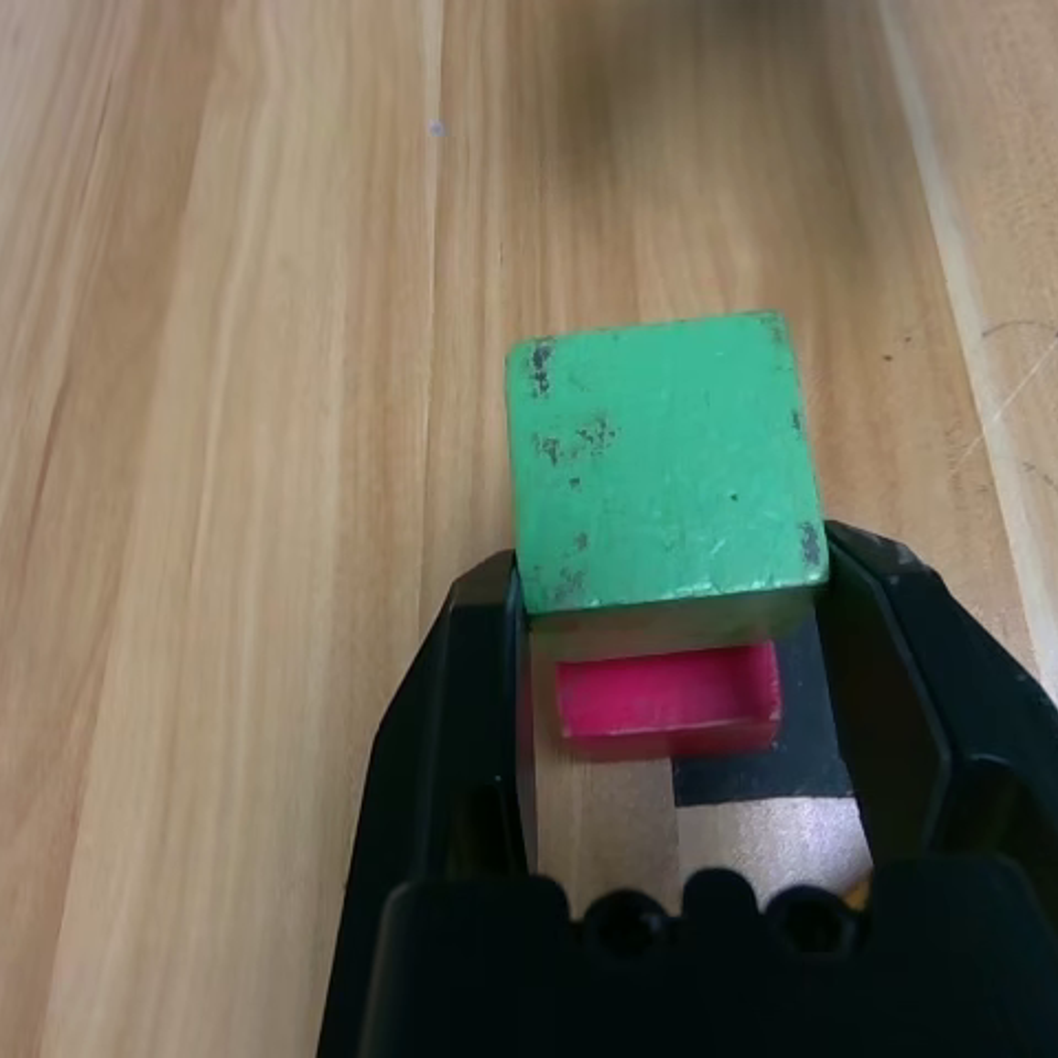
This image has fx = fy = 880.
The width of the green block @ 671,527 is 1.6 in.
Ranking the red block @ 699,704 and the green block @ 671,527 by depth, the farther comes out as the red block.
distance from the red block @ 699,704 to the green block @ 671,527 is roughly 2.0 in
